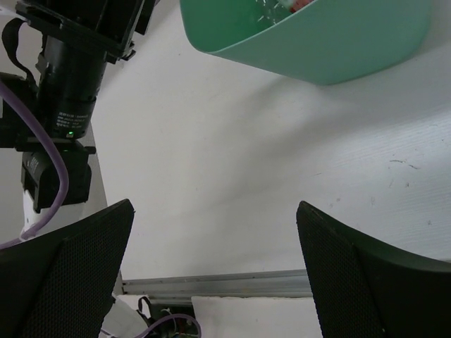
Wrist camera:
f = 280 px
Q1. Which way is the mint-green bin at column 335, row 41, left or right of the gripper jaws?
A1. My answer: right.

Q2. what's the forward distance to the mint-green bin at column 335, row 41 from the fingertips along the tool axis
A2. 18.8 cm in the pointing direction.

